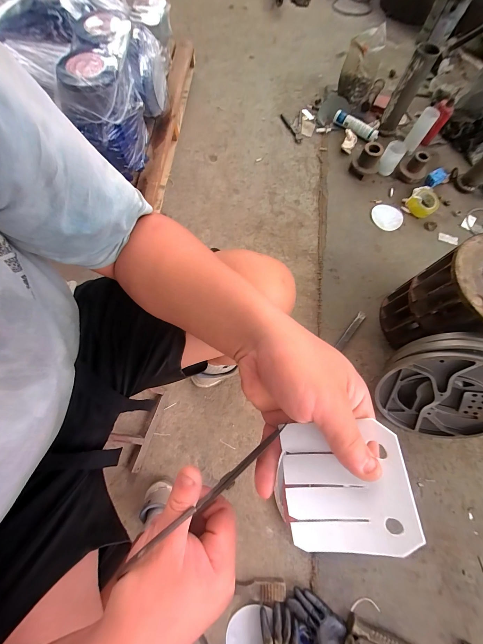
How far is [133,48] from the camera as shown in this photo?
837 mm

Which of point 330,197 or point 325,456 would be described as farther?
point 330,197

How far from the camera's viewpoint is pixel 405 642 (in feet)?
2.15

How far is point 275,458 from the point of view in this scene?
210mm

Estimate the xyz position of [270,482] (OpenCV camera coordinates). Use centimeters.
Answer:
(2.3, 13.5, 20.3)

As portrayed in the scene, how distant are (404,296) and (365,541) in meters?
0.87

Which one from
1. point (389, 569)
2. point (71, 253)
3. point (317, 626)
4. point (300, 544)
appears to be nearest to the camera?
point (300, 544)

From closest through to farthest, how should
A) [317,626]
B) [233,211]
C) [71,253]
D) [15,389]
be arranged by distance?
[15,389], [71,253], [317,626], [233,211]

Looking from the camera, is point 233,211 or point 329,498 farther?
point 233,211

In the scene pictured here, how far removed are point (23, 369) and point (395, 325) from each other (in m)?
1.00

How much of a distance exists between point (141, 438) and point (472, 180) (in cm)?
170.8

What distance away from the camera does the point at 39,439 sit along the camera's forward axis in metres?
0.23

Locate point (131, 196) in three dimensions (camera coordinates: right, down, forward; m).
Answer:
(-0.129, -0.146, 0.287)

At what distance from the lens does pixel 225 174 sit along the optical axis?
3.773 ft

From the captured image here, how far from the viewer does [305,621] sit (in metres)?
0.64

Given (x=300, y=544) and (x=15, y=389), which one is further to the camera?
(x=15, y=389)

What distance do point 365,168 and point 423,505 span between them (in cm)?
131.3

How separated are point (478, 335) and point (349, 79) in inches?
51.55

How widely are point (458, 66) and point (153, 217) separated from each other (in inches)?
86.31

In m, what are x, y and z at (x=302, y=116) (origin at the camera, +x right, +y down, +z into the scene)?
(0.309, -1.044, 1.288)

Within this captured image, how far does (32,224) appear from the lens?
202 mm

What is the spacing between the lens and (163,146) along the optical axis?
111.4 centimetres

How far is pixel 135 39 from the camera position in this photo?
2.780ft
